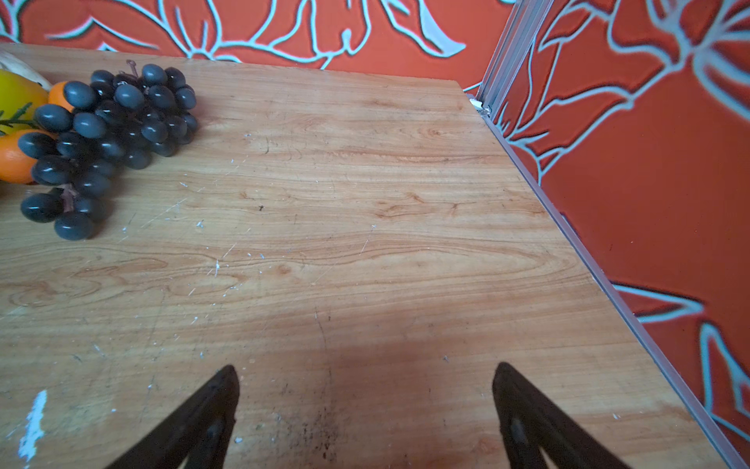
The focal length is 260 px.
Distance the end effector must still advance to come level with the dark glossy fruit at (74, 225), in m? Around 0.098m.
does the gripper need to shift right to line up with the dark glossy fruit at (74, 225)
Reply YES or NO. NO.
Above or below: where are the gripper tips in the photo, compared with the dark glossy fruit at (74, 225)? Below.
